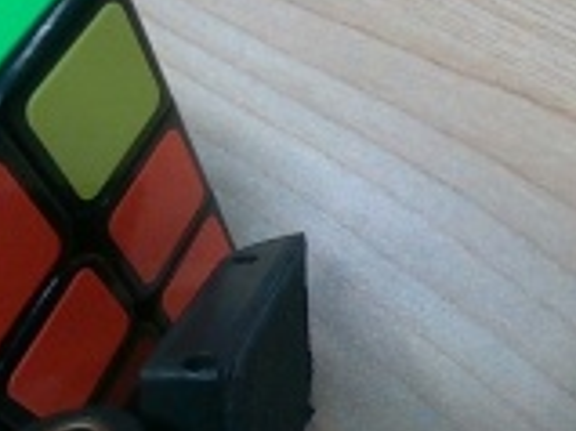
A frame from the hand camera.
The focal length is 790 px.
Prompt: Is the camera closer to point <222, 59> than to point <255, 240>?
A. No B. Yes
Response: A

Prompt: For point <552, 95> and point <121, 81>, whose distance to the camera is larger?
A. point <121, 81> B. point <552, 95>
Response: B

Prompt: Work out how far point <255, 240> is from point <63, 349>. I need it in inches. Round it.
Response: 2 in

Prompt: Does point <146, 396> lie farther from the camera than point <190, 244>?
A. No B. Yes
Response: A

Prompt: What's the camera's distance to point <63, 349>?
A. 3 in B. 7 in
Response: A

